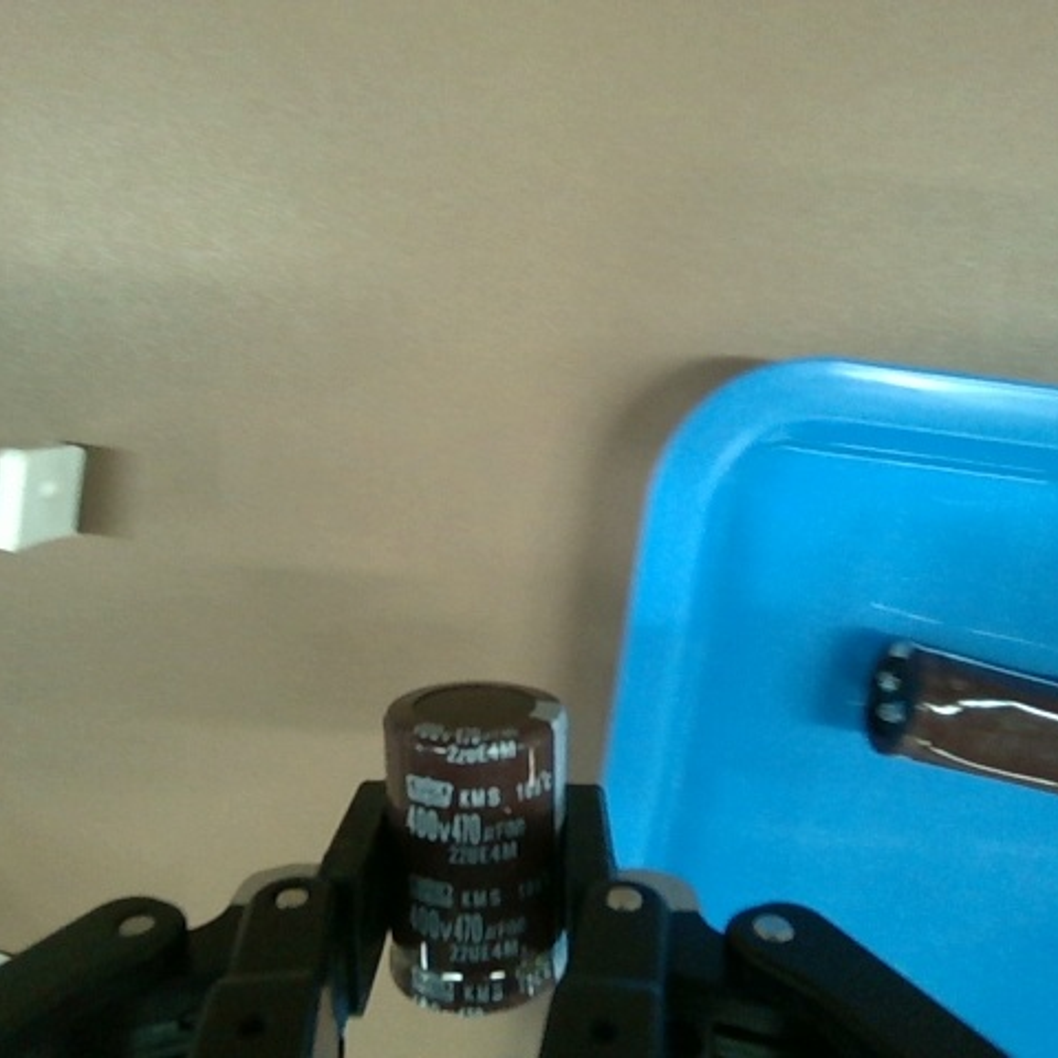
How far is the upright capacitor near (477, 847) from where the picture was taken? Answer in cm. Somewhere near 13 cm.
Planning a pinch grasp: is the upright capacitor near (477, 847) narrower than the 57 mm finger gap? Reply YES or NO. YES
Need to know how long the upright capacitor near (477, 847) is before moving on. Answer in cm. Around 5 cm, longest side.
